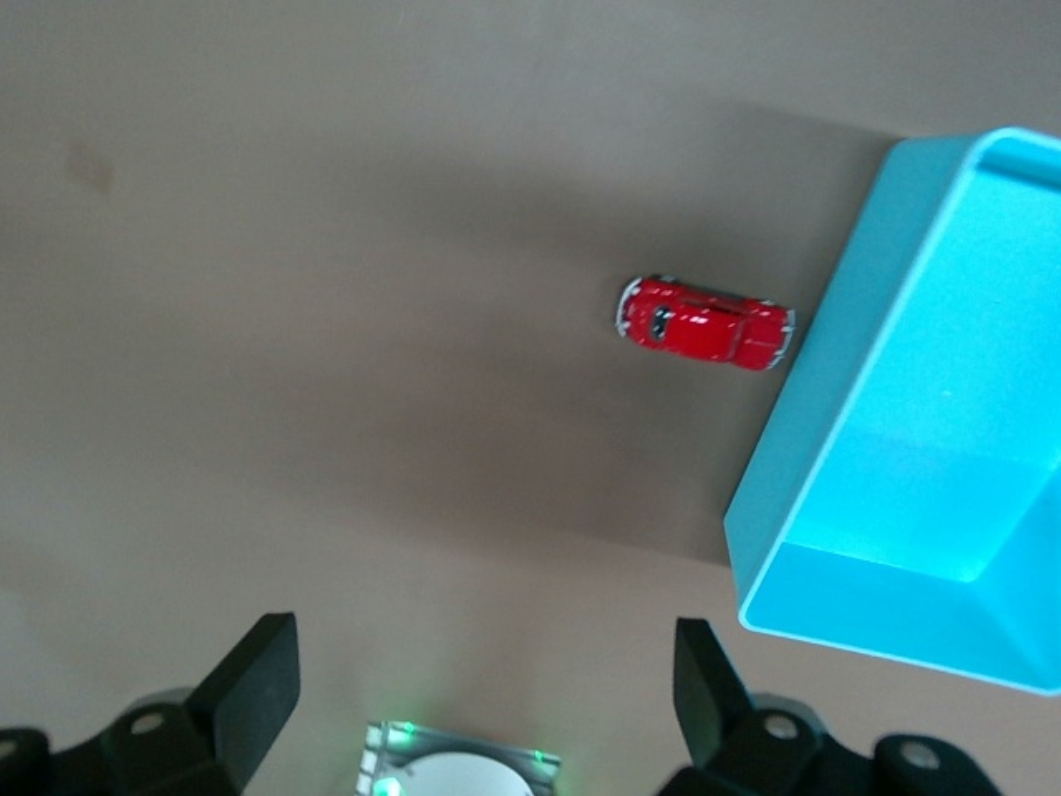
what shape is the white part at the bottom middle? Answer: it has a rounded, curved outline, like part of a circle.
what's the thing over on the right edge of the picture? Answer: it's a bright blue open-topped plastic bin.
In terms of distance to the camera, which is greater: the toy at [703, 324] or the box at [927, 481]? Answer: the box
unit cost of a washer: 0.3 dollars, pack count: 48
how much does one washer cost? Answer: one washer costs 0.3 dollars.
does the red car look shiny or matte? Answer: it looks shiny, with bright glints on its surface.
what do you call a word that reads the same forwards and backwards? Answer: it's called a palindrome.
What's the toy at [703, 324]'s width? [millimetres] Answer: approximately 44 mm
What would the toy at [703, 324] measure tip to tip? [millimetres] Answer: approximately 113 mm
